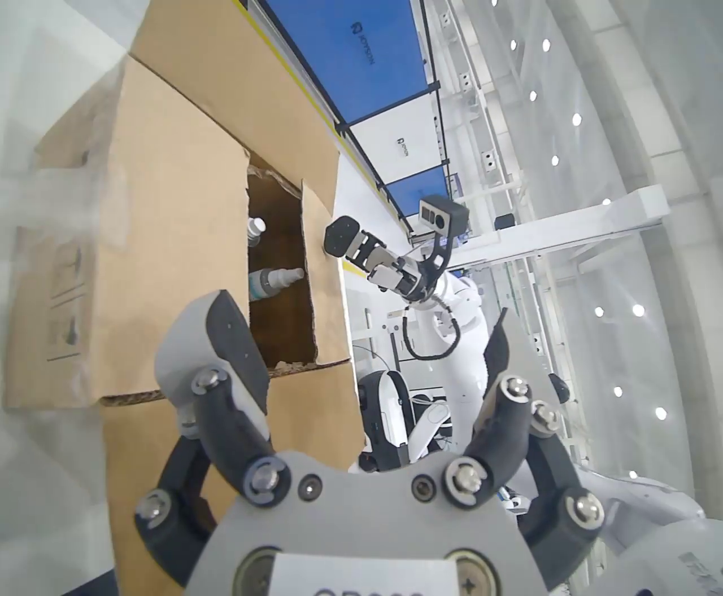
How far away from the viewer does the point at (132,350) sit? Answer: Maybe 14.5 cm.
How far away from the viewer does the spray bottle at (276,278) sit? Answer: Maybe 34.9 cm.
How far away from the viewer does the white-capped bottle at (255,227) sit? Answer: Maybe 32.3 cm.
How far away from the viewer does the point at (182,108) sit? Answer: Maybe 20.0 cm.
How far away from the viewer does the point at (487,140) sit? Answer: Maybe 490.1 cm.
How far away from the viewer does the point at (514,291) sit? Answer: Maybe 588.4 cm.
